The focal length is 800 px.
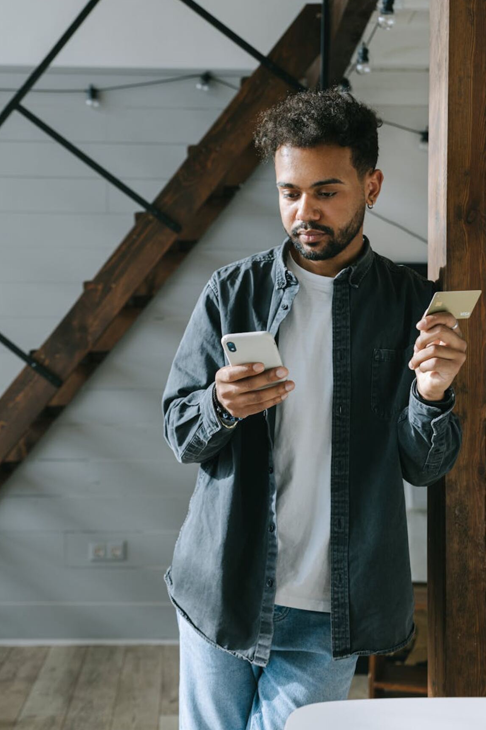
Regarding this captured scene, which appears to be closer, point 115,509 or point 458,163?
point 458,163

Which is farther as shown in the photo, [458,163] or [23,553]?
[23,553]

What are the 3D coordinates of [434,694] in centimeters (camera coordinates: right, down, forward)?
(40, 69, 169)

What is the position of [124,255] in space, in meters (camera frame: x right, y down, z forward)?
(-0.50, -0.46, 3.34)

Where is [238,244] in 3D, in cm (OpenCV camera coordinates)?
(-2, -59, 389)

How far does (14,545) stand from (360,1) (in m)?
2.83

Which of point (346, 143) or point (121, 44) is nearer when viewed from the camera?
point (346, 143)

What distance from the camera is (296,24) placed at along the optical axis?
11.2ft

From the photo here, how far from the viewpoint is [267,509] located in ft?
4.87

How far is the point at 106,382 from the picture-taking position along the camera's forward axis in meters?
3.87

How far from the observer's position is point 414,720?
3.20 feet

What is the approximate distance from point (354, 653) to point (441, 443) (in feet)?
1.35

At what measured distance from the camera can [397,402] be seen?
1.52 metres

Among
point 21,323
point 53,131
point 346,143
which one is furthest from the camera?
point 21,323

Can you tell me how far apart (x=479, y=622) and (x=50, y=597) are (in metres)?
2.74

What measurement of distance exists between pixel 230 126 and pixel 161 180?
604 millimetres

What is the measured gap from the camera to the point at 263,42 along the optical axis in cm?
379

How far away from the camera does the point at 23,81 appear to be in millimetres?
3773

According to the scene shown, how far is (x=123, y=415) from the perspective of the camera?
12.7 feet

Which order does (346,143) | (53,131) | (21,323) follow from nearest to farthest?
(346,143) < (53,131) < (21,323)

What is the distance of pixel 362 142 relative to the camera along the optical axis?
1.50m

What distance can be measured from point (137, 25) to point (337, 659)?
128 inches

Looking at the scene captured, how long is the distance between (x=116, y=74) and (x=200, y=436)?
112 inches
